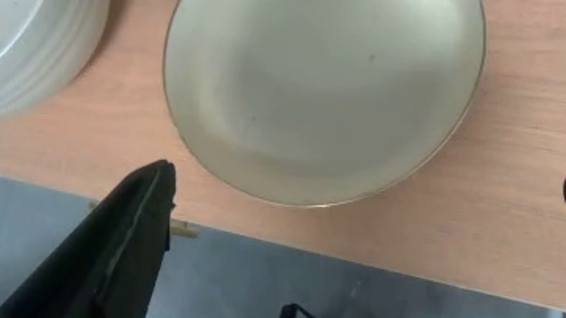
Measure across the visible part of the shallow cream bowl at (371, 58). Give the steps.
Physical span: about 15.1 cm
Edge pixels: (165, 58), (485, 58)
Span in pixels = 485 - 165 = 320 px
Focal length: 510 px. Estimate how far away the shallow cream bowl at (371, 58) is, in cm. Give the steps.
Distance from the camera = focal length * physical span / span in pixels = 510 * 15.1 / 320 = 24.1 cm
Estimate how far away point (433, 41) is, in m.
0.250
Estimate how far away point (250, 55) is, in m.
0.267
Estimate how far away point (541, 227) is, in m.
0.232
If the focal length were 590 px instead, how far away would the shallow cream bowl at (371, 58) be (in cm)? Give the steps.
Distance from the camera = focal length * physical span / span in pixels = 590 * 15.1 / 320 = 27.8 cm
